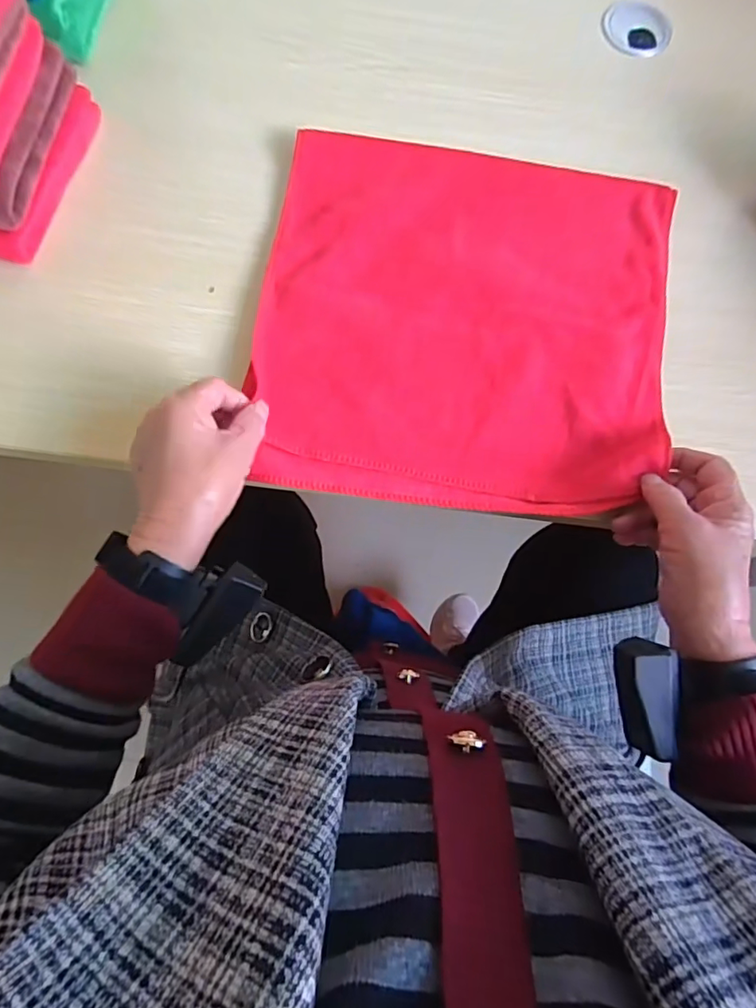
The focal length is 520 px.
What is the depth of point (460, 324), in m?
0.413
